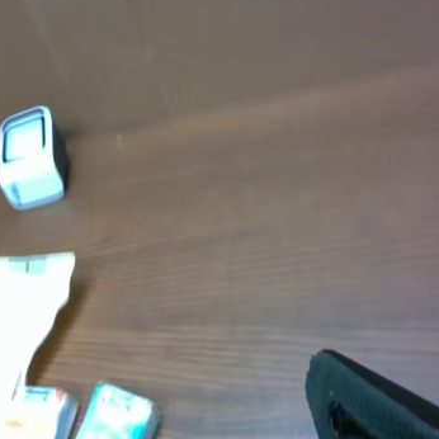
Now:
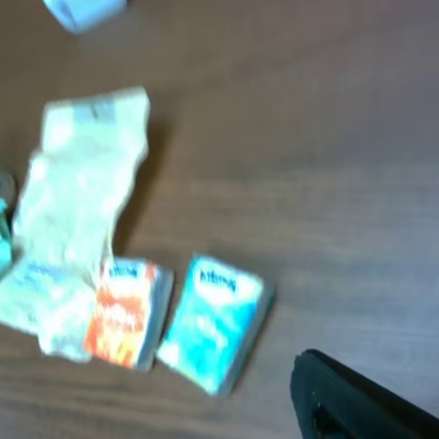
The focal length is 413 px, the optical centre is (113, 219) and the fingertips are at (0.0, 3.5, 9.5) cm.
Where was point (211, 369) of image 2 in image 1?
out of view
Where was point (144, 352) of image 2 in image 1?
out of view
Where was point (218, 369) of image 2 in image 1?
out of view
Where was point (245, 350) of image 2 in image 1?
out of view
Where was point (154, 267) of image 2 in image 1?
[63, 394]
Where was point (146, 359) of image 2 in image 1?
out of view
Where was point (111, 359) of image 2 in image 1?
out of view
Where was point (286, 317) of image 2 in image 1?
out of view
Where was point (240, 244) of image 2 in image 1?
[135, 380]
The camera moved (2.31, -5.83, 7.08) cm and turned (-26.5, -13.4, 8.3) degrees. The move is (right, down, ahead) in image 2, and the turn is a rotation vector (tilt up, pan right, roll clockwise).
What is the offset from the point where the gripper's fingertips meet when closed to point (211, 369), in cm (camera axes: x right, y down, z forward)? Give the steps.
Match in image 1: out of view, so can't triangulate
Depth ≈ 24.7 cm
Right of the camera = (x − centre x) × depth ÷ focal length = (211 − 113) × 24.7 ÷ 413 = 5.9 cm
Down from the camera = (y − centre y) × depth ÷ focal length = (369 − 219) × 24.7 ÷ 413 = 9.0 cm
Offset = (right, down, depth) − fingertips = (5.9, 9.0, 24.7) − (0.0, 3.5, 9.5) = (5.9, 5.5, 15.2) cm
Between the fingers? no
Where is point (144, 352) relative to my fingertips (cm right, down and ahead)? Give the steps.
Match in image 1: out of view, so can't triangulate
Depth ≈ 28.9 cm
Right of the camera = (x − centre x) × depth ÷ focal length = (144 − 113) × 28.9 ÷ 413 = 2.2 cm
Down from the camera = (y − centre y) × depth ÷ focal length = (352 − 219) × 28.9 ÷ 413 = 9.3 cm
Offset = (right, down, depth) − fingertips = (2.2, 9.3, 28.9) − (0.0, 3.5, 9.5) = (2.2, 5.8, 19.4) cm
Between the fingers? no
